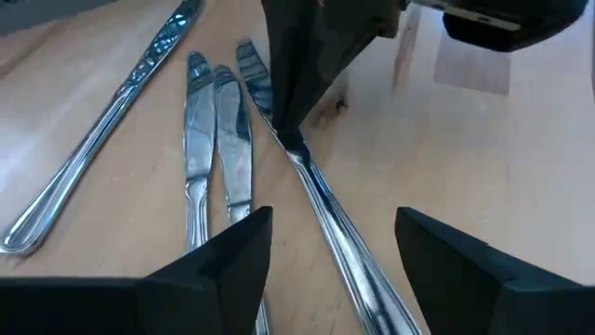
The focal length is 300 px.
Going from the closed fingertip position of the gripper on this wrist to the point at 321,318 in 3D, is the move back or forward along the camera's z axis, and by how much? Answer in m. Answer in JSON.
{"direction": "forward", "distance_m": 0.025}

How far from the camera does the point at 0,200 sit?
174 mm

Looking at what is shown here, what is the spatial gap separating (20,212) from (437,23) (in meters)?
0.31

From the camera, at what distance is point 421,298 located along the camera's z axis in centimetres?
8.2

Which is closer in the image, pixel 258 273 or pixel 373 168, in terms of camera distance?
pixel 258 273

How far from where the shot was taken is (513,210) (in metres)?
0.16

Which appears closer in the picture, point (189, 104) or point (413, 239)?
point (413, 239)

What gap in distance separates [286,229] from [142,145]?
109 mm

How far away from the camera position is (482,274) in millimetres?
60

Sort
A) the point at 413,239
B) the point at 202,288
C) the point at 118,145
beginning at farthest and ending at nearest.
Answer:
1. the point at 118,145
2. the point at 413,239
3. the point at 202,288

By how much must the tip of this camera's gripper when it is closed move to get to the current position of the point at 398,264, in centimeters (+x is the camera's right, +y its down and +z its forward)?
(2.0, 0.9, -1.9)

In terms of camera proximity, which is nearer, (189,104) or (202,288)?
(202,288)

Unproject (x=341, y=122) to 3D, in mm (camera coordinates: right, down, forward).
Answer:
(26, -31, 192)

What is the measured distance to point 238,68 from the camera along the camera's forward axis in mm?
222

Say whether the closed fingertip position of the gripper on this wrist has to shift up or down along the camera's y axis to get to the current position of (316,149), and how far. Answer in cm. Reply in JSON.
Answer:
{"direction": "up", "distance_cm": 3.2}

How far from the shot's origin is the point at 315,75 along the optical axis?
0.532 ft

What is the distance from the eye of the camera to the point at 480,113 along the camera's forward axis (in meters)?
0.19

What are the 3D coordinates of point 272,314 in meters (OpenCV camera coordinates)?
(-0.013, 0.065, 0.137)

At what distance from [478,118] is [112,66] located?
10.40 inches

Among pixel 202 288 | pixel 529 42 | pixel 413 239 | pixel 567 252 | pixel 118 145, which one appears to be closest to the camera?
pixel 202 288

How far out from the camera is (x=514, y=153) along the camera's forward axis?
0.17 m

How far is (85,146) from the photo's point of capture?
0.623ft

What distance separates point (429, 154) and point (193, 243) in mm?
140

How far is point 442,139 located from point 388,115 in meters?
0.04

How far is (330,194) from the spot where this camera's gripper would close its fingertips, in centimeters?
5.5

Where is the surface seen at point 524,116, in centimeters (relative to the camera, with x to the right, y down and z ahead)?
(14.1, -3.4, 18.7)

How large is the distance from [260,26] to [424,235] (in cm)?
22.4
